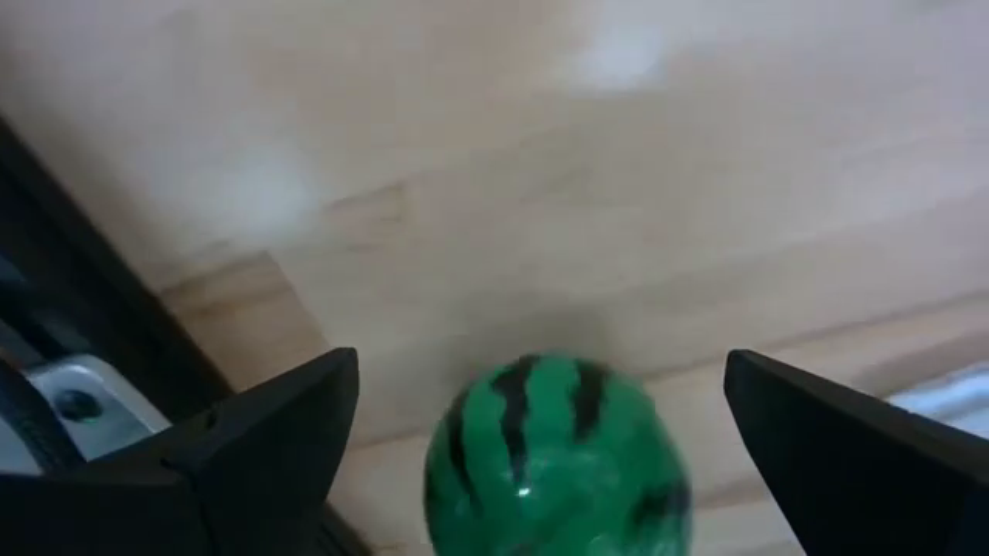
What's the fingertip-to-target distance if the target is the small toy watermelon in inches? Digits only.
0.9
